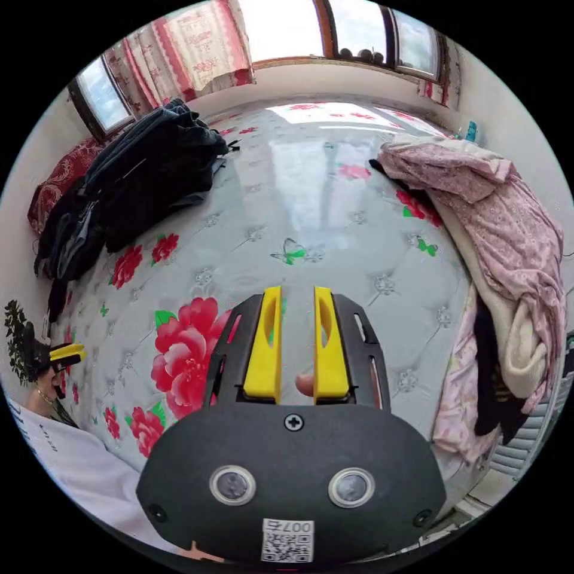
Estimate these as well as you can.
- Camera-to-pixel <353, 274> range (centimetres)? Reply in plain English.
- 22.9 cm, roughly.
- Is pixel <188, 422> nearer to the camera than pixel <412, 318>, or the other way round? Reply in plain English.
- Pixel <188, 422> is the nearer one.
- how much behind pixel <338, 353> is pixel <192, 388>
Use centimetres. Reply in plain English.
- Pixel <192, 388> is 12.8 cm farther back.
- What is the depth value of pixel <165, 362> (centimetres)? Reply in plain English.
- Somewhere near 21.9 cm.
- Say the depth of pixel <313, 198>. Use centimetres. Reply in plain English.
- It's about 29.4 cm away.
- Roughly how far is pixel <313, 198> from pixel <338, 353> in the actual scene (centimetres)? Reply in plain English.
- Roughly 30.8 cm in a straight line.
